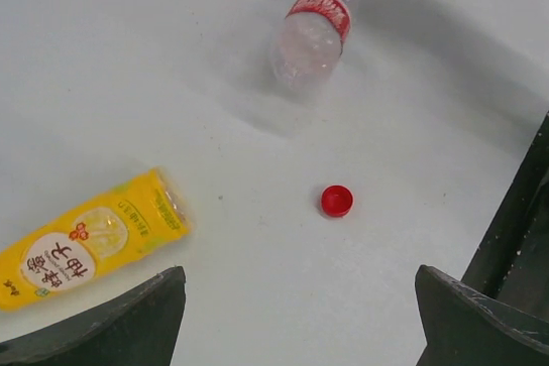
Q: If someone pokes the right side of the red cap @ <336, 198> from the camera's perspective, does it slide closer or farther with respect to the yellow bottle @ <118, 226>?
A: closer
Q: Suppose the red cap @ <336, 198> leans over sideways onto the yellow bottle @ <118, 226>. Which side of the red cap @ <336, 198> should be propped, left or right, camera's view?
A: left
